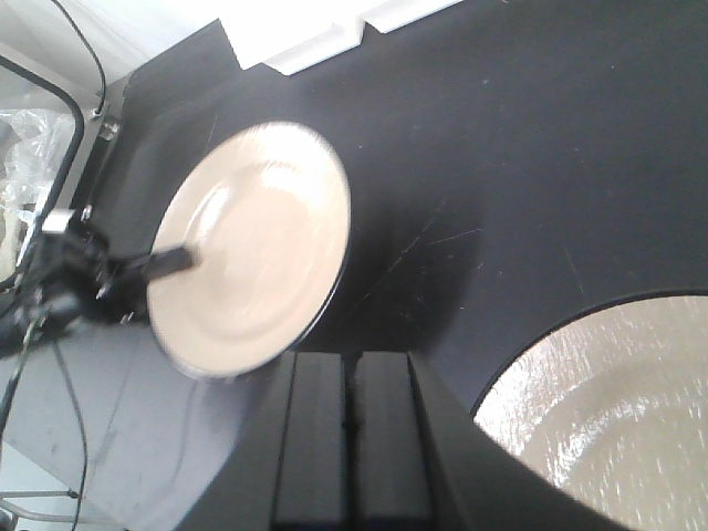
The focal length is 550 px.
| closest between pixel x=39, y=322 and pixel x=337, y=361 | pixel x=337, y=361 |
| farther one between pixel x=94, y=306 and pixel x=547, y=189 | pixel x=94, y=306 |
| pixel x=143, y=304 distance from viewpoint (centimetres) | 47.8 |
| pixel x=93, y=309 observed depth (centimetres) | 46.2 |
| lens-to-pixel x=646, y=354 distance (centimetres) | 25.2 |
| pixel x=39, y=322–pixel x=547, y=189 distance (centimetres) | 40.7 |
